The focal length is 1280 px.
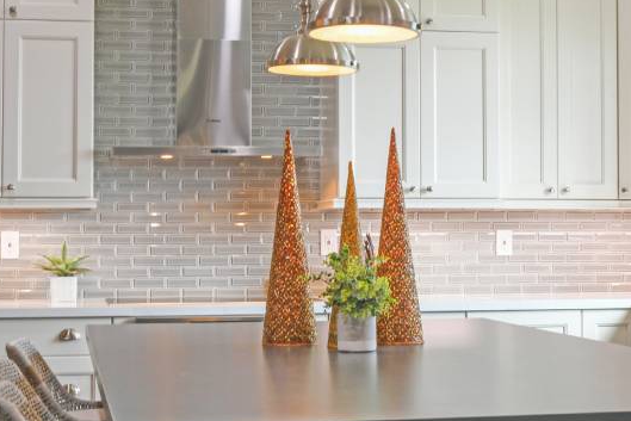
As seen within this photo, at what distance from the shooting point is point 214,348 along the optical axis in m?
3.33

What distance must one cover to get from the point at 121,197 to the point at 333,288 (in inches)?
109

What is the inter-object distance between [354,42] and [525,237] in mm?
2810

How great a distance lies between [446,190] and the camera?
556 centimetres

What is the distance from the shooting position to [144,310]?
5.28 m

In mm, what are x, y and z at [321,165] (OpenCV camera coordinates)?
(27, -207, 5834)

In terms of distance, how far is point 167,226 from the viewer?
5798 millimetres

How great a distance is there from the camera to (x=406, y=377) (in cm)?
261

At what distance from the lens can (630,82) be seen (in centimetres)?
575

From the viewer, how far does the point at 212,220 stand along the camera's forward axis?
19.1 ft

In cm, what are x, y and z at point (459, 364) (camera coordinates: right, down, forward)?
(32, 34, 286)

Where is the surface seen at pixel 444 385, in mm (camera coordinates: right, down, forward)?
(247, 336, 2464)

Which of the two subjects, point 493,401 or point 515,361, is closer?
point 493,401

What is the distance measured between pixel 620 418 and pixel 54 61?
149 inches

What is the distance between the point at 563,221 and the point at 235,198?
5.17 feet

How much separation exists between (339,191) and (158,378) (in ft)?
9.32

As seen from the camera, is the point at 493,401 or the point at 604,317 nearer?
the point at 493,401

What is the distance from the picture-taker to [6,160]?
5369mm

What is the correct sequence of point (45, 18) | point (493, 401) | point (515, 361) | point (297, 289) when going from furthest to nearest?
1. point (45, 18)
2. point (297, 289)
3. point (515, 361)
4. point (493, 401)

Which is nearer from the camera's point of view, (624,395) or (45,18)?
(624,395)

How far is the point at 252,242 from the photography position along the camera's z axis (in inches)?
230

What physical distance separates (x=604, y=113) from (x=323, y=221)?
1377 mm

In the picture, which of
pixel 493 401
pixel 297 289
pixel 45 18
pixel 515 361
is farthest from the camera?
pixel 45 18
